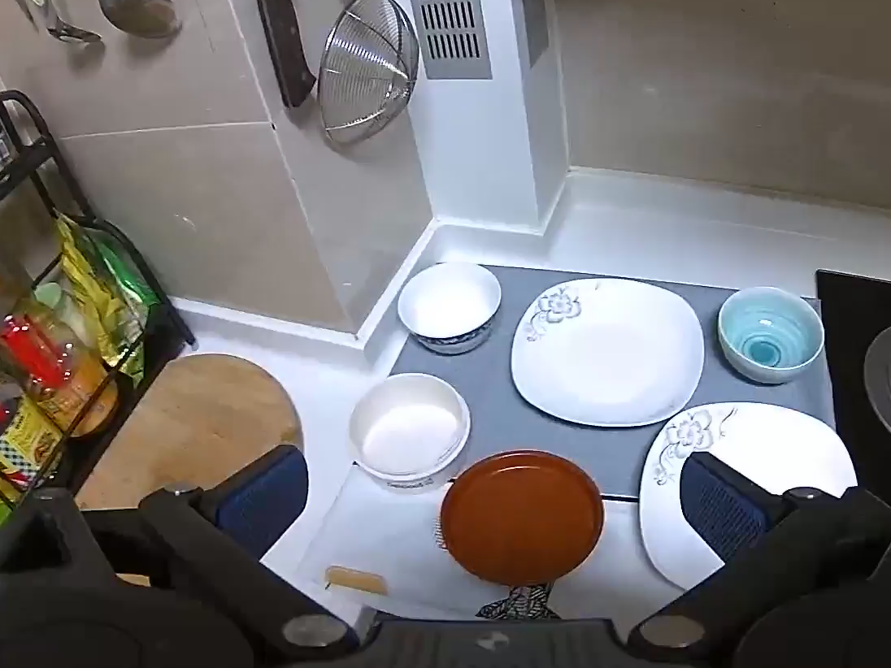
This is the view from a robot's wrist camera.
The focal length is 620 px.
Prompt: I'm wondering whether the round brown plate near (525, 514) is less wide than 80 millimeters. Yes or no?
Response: No

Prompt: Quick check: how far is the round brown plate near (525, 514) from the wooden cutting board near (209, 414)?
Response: 403 millimeters

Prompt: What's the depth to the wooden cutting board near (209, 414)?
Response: 683 millimeters

